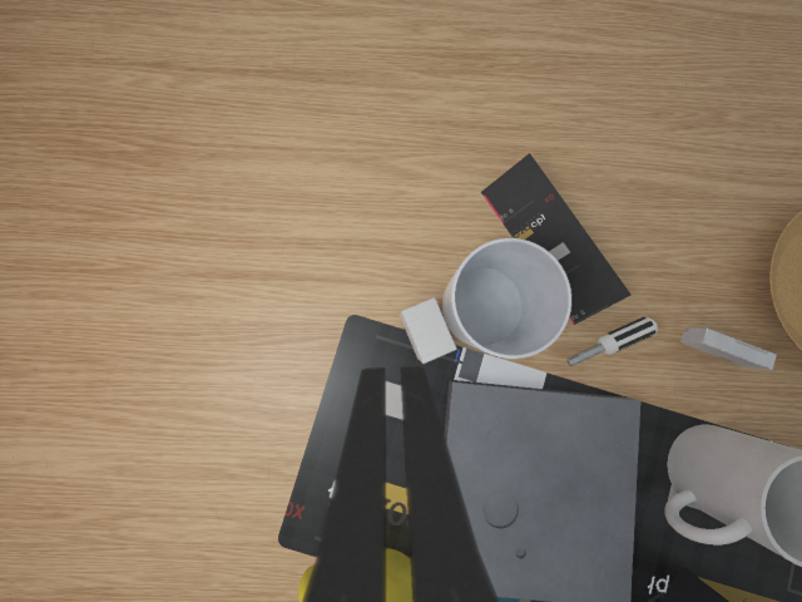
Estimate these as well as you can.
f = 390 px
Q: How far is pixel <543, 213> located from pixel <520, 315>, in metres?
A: around 0.095 meters
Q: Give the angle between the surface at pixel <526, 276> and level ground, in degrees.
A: around 87 degrees
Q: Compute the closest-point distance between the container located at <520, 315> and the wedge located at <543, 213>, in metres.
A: around 0.024 meters
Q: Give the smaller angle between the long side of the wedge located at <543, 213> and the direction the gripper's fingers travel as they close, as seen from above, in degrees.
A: around 58 degrees
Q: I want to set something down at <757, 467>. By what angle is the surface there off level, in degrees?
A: around 90 degrees
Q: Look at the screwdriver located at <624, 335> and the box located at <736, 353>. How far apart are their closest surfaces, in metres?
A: around 0.031 meters
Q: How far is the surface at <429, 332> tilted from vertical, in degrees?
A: around 90 degrees
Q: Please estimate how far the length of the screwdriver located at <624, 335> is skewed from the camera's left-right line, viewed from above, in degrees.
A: around 24 degrees
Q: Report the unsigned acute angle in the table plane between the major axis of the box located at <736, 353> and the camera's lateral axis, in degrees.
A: around 21 degrees
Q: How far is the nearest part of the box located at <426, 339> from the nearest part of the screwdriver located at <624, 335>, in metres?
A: around 0.110 meters
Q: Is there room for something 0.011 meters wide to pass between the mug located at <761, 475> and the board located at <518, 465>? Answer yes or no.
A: yes
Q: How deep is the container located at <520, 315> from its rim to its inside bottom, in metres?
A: around 0.086 meters
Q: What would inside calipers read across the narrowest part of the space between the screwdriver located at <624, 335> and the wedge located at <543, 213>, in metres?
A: around 0.021 meters
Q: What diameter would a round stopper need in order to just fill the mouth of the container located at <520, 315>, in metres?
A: around 0.081 meters
